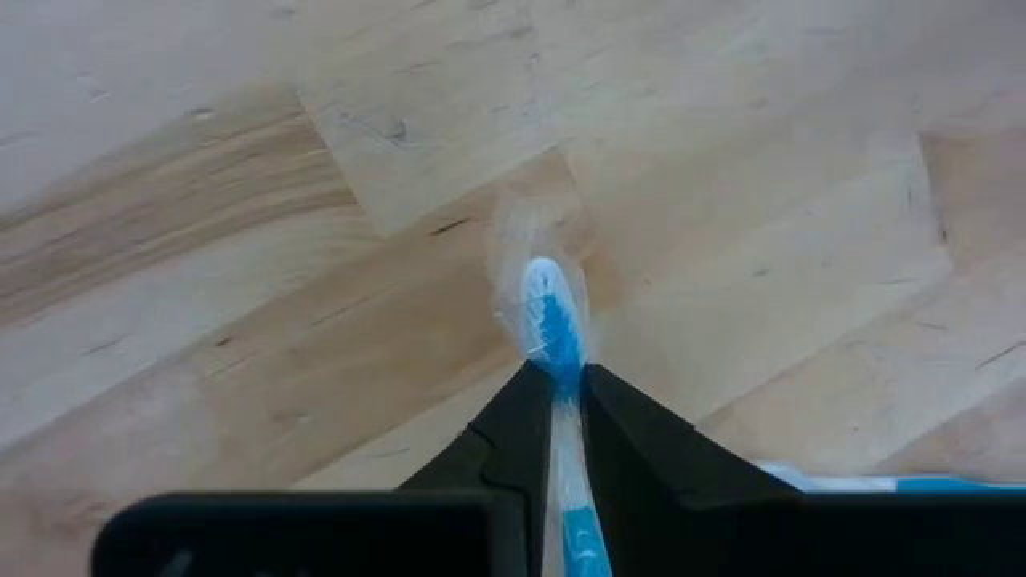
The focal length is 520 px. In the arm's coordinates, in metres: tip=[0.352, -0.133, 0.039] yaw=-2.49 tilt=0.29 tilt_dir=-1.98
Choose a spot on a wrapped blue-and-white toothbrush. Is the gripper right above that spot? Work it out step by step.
Wrapped blue-and-white toothbrush: pixel (552, 340)
Going straight down, the gripper lands at: (531, 347)
Error right in the image: about 0.005 m
Error up in the image: about 0.002 m
Image right, in the arm's axes = (cos(yaw), sin(yaw)) = (cos(-2.49), sin(-2.49)) = (-0.795, -0.606)
Image up, in the arm's axes = (-sin(yaw), cos(yaw)) = (0.606, -0.795)
Move = error right * image right + error up * image up = 0.005 * (-0.795, -0.606) + 0.002 * (0.606, -0.795) = (-0.003, -0.005) m
New position = tip + move = (0.352, -0.133) + (-0.003, -0.005) = (0.349, -0.138) m
Length of the move = sqrt((-0.003)^2 + (-0.005)^2) = 0.006 m
Lined up (within 0.02 m)? 0.006 < 0.02, so yes
